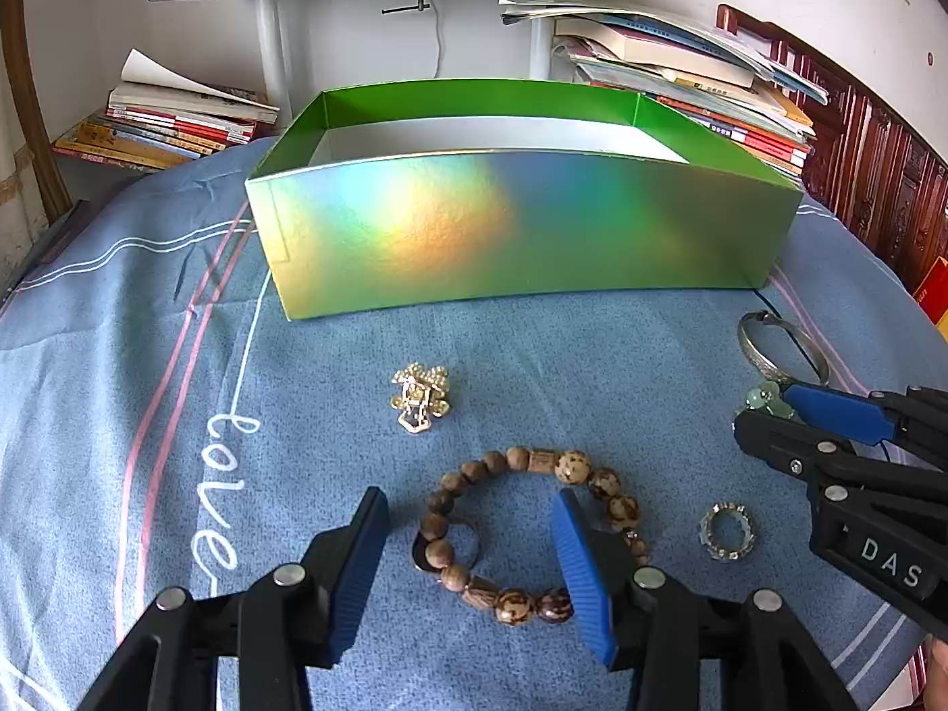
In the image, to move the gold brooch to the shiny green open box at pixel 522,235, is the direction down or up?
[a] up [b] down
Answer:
[a]
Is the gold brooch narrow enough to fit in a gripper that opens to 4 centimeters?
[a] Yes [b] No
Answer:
[a]
